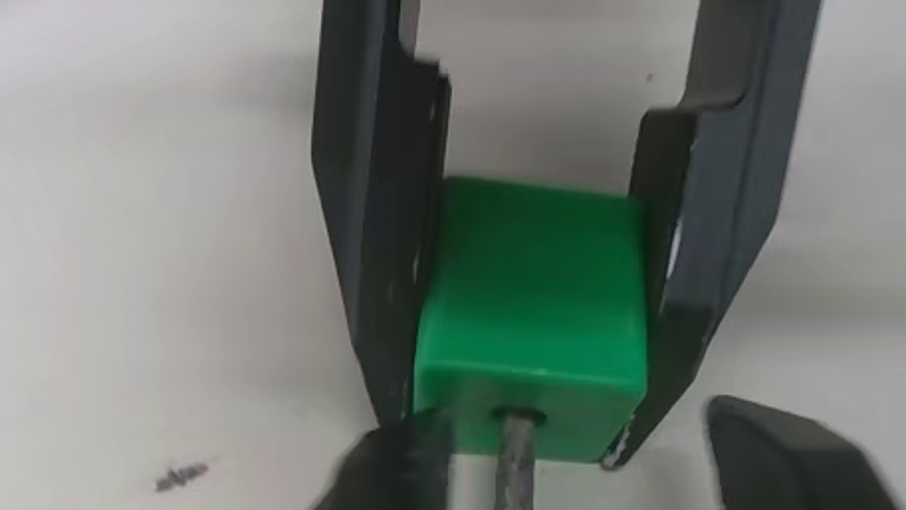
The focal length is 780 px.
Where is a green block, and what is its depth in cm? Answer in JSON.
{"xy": [532, 324], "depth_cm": 9.5}
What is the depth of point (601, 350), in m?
0.095
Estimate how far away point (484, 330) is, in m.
0.094
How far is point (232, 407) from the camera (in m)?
0.117
